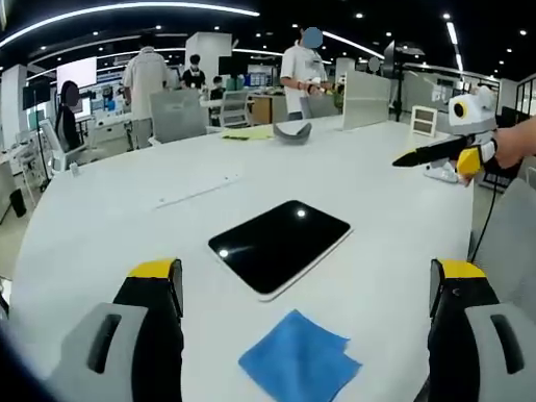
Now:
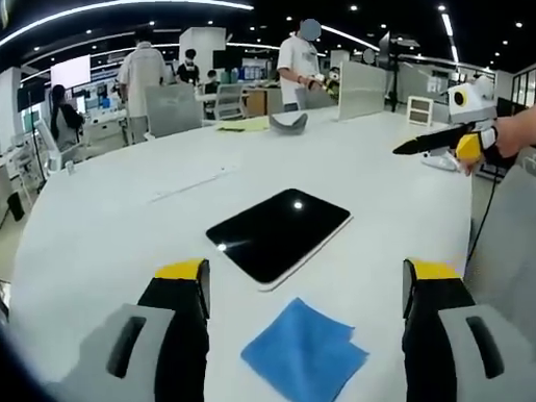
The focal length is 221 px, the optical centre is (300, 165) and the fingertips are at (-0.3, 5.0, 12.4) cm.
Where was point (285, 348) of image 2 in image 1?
[282, 357]
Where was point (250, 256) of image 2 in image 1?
[250, 267]
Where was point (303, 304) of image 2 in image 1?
[300, 316]
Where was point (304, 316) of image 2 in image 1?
[301, 327]
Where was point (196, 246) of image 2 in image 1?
[195, 253]
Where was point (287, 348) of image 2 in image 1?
[284, 357]
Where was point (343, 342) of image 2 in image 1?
[338, 353]
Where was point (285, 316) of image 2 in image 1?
[283, 326]
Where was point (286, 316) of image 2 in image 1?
[284, 326]
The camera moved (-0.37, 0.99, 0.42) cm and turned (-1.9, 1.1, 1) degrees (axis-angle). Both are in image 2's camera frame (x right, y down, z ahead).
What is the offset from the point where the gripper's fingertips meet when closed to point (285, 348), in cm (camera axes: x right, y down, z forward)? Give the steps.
Match in image 1: (282, 357)
Lens distortion: too large to triangulate
Estimated depth ~ 16.3 cm
Right of the camera ~ -1.4 cm
Down from the camera ~ 18.2 cm
Offset = (right, down, depth) - fingertips = (-1.4, 18.2, 16.3) - (-0.3, 5.0, 12.4) = (-1.1, 13.2, 3.9) cm
Would the fingertips close on that exact spot? no
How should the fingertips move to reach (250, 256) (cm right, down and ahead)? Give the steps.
Match in image 1: (250, 267)
Lens distortion: too large to triangulate
Estimated depth ~ 29.9 cm
Right of the camera ~ -7.3 cm
Down from the camera ~ 13.4 cm
Offset = (right, down, depth) - fingertips = (-7.3, 13.4, 29.9) - (-0.3, 5.0, 12.4) = (-7.0, 8.4, 17.5) cm
Would the fingertips close on that exact spot? no
